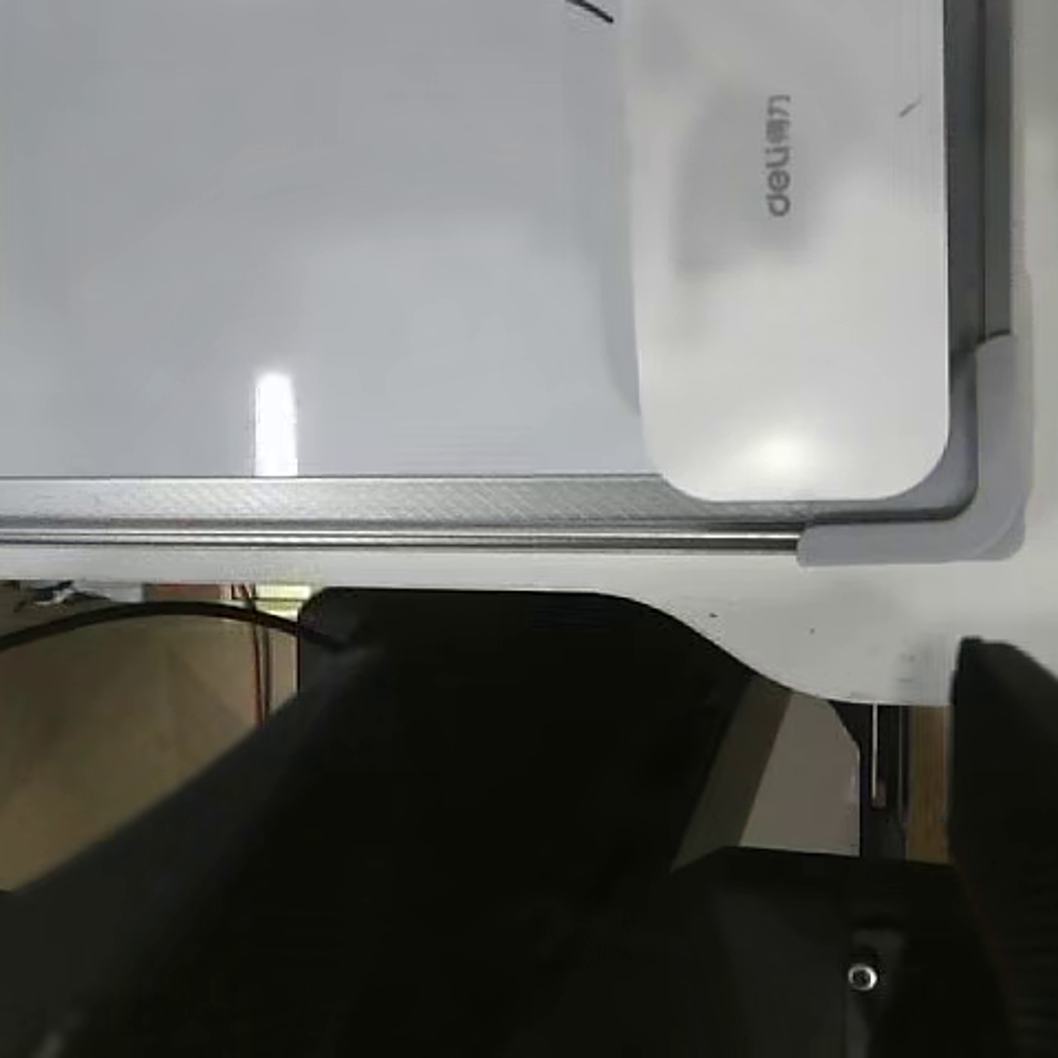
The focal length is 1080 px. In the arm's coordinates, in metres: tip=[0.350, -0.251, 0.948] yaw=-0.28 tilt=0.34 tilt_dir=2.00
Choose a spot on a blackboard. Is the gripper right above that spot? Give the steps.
Blackboard: pixel (300, 265)
Going straight down, the gripper lands at: (783, 506)
Offset right in the image ≈ -0.121 m
Offset up in the image ≈ 0.054 m
Image right, in the arm's axes = (cos(yaw), sin(yaw)) = (cos(-0.28), sin(-0.28)) = (0.961, -0.276)
Image up, in the arm's axes = (-sin(yaw), cos(yaw)) = (0.276, 0.961)
Move = offset right × image right + offset up × image up = -0.121 × (0.961, -0.276) + 0.054 × (0.276, 0.961) = (-0.101, 0.085) m
Goal = tip + move = (0.350, -0.251) + (-0.101, 0.085) = (0.249, -0.166) m
Length of the move = √((-0.101)² + 0.085²) = 0.132 m
Lined up (within 0.02 m)? 0.132 ≥ 0.02, so no
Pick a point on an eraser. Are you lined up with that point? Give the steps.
Eraser: pixel (805, 245)
Going straight down, the gripper lands at: (783, 506)
Offset right in the image ≈ 0.006 m
Offset up in the image ≈ 0.057 m
Image right, in the arm's axes = (cos(yaw), sin(yaw)) = (cos(-0.28), sin(-0.28)) = (0.961, -0.276)
Image up, in the arm's axes = (-sin(yaw), cos(yaw)) = (0.276, 0.961)
Move = offset right × image right + offset up × image up = 0.006 × (0.961, -0.276) + 0.057 × (0.276, 0.961) = (0.021, 0.053) m
Goal = tip + move = (0.350, -0.251) + (0.021, 0.053) = (0.371, -0.198) m
Length of the move = √(0.021² + 0.053²) = 0.057 m
Lined up (within 0.02 m)? 0.057 ≥ 0.02, so no
